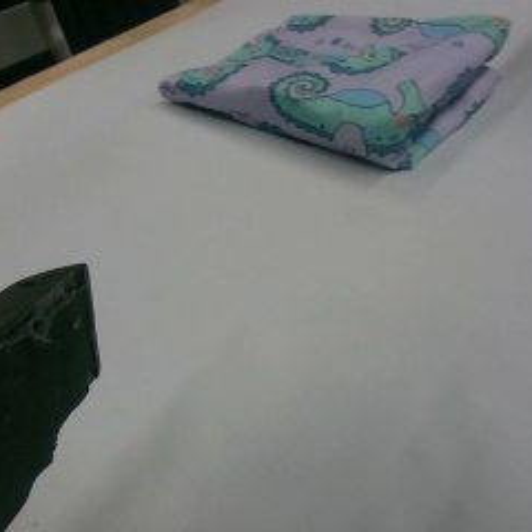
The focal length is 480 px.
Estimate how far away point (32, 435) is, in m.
0.068
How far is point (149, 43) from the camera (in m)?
0.489
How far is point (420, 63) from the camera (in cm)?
28.4
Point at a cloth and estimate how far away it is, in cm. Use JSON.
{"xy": [351, 72], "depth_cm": 30.1}
